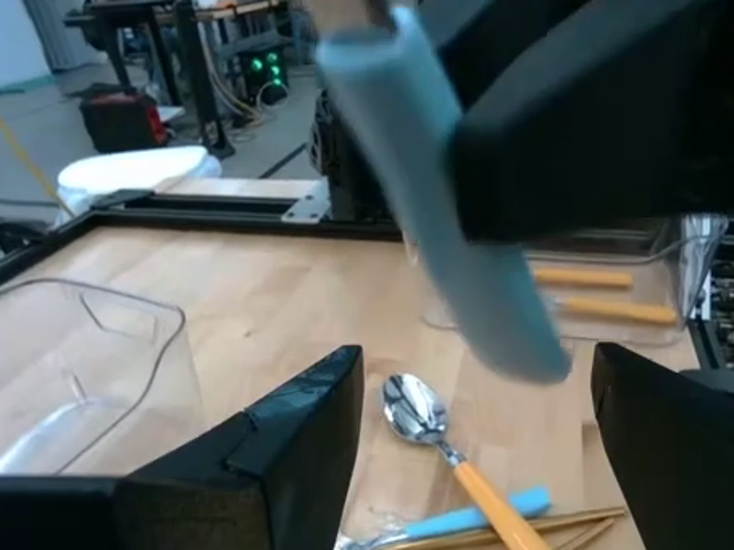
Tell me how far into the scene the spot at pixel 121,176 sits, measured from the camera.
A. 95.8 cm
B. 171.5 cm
B
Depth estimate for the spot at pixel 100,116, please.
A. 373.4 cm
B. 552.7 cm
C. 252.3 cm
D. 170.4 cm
A
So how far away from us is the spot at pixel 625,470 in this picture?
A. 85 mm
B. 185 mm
A
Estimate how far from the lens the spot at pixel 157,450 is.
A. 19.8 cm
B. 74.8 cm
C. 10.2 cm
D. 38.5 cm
D
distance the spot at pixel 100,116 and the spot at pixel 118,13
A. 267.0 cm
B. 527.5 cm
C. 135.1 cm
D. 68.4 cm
D
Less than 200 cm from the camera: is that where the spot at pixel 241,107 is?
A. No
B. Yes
A
